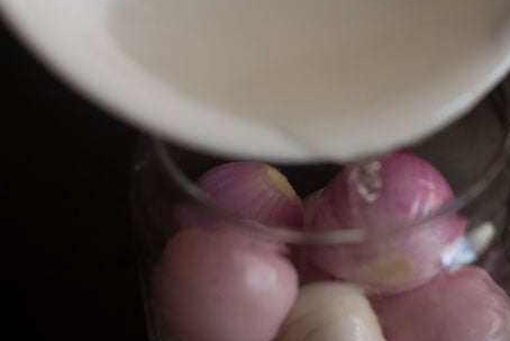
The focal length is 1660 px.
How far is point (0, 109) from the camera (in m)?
0.445
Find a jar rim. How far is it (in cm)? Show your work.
Position in the image: (360, 234)
Edge pixels: (188, 197), (508, 160)
Size in the image = sqrt((508 - 188)^2 + (197 - 160)^2) = 322 px
Physical size: about 6.5 cm
Depth = focal length * physical size / size in the image = 1660 * 6.5 / 322 = 33.5 cm
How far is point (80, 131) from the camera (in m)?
0.436
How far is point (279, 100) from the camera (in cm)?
30.7
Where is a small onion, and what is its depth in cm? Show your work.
Position in the image: (382, 213)
Edge pixels: (310, 229), (463, 218)
Size in the image = sqrt((463 - 310)^2 + (229 - 218)^2) = 153 px
Physical size: about 3.1 cm
Depth = focal length * physical size / size in the image = 1660 * 3.1 / 153 = 33.6 cm
